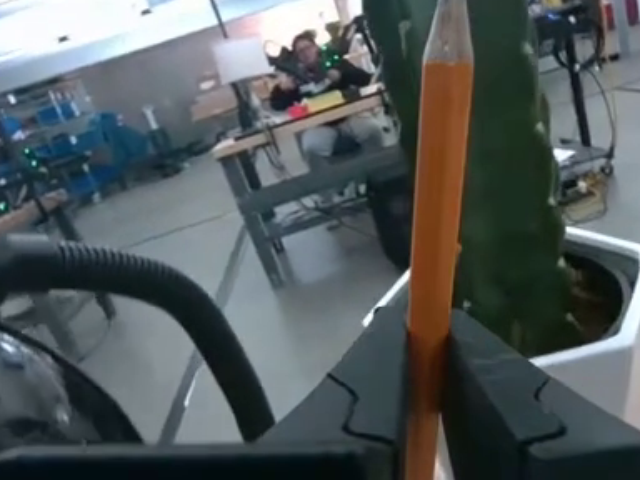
How far is the spot at pixel [522, 130] from where the picture was taken?
=> 0.21 metres.
I need to know which of the spot at pixel [17, 70] and the orange pencil near [434, 184] is farther from the camera.
=> The spot at pixel [17, 70].
Does the spot at pixel [605, 172] sit beyond the 8 metres mark from the camera?
=> No.
